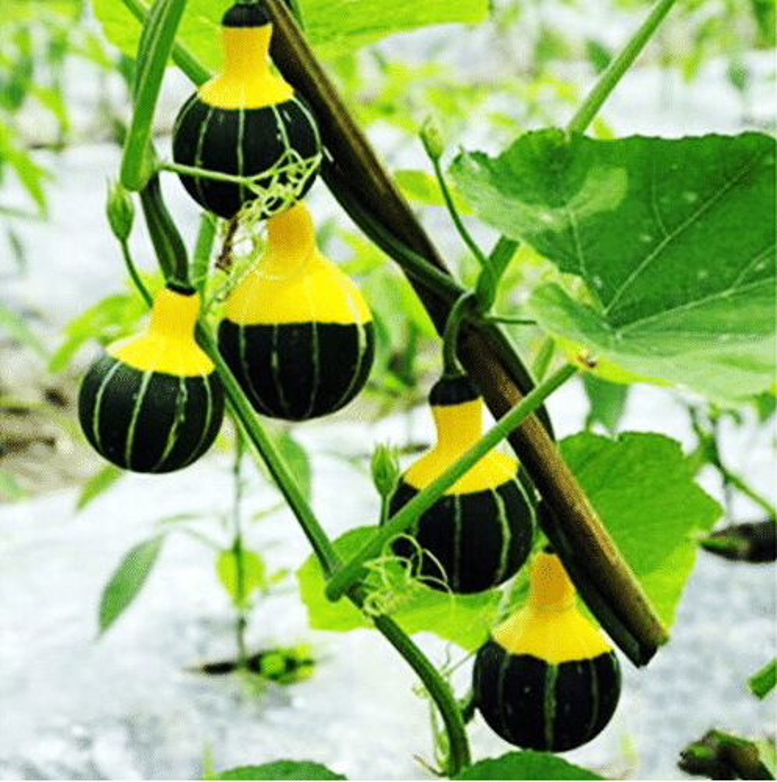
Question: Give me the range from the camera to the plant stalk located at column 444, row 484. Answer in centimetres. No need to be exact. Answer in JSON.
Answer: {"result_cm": 128}

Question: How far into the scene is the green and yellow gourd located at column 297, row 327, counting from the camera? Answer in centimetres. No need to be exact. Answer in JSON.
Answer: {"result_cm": 131}

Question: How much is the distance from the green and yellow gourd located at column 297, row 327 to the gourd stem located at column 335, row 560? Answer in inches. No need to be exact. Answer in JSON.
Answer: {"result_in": 5}

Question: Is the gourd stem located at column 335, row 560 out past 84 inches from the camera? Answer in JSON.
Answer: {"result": false}

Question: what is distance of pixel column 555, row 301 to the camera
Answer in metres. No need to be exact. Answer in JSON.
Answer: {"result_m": 1.19}

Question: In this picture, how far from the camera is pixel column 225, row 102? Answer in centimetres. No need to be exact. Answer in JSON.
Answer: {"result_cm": 124}

